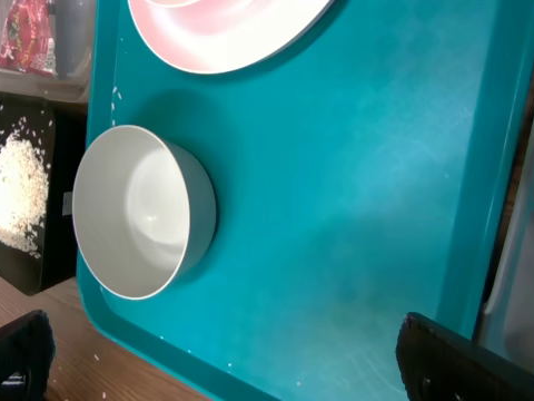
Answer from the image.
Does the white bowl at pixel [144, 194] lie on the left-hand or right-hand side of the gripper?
left
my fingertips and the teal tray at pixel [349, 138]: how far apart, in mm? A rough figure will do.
153
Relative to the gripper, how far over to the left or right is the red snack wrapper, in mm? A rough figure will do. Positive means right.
-201
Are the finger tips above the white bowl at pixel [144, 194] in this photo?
no
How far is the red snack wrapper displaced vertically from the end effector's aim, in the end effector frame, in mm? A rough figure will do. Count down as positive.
-58
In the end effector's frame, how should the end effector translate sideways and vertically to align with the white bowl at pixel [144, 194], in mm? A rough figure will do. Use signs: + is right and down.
(-68, 49)
